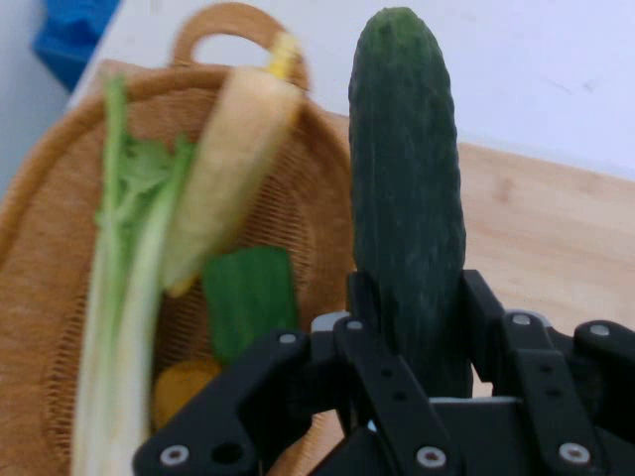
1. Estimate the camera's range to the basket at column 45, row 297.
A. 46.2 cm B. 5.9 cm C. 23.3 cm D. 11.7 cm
A. 46.2 cm
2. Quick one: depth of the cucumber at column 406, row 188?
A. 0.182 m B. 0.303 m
A. 0.182 m
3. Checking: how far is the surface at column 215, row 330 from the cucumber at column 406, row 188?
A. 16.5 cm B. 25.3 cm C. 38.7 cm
B. 25.3 cm
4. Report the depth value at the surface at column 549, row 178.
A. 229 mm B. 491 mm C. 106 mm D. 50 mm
B. 491 mm
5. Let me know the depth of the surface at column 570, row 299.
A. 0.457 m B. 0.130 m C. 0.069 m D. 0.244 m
A. 0.457 m
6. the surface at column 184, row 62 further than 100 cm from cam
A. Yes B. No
B. No
